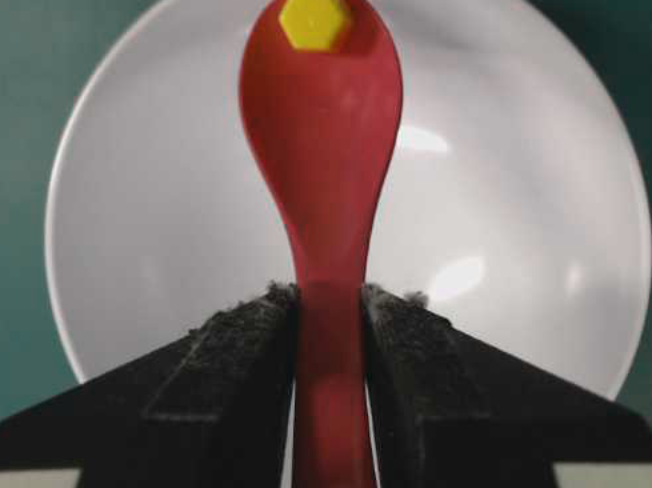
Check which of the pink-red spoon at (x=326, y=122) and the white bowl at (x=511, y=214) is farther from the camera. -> the white bowl
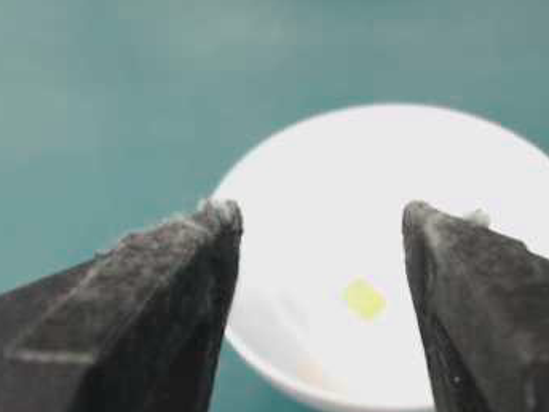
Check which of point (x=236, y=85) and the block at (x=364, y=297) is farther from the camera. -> point (x=236, y=85)
